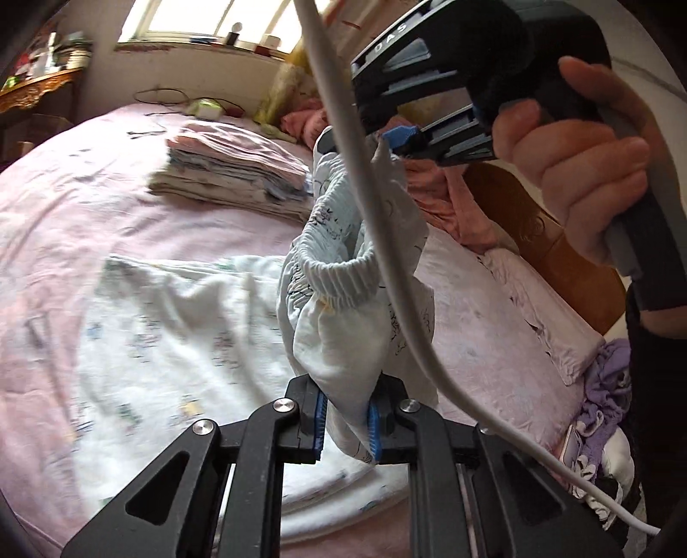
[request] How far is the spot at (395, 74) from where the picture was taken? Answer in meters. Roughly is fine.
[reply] 0.09 meters
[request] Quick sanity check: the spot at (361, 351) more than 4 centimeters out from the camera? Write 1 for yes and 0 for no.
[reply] 1
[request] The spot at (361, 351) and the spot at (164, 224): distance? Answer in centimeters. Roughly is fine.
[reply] 38 centimeters
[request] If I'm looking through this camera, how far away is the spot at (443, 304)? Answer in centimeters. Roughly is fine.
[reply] 53 centimeters
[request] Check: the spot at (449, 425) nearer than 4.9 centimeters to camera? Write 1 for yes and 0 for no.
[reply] 0
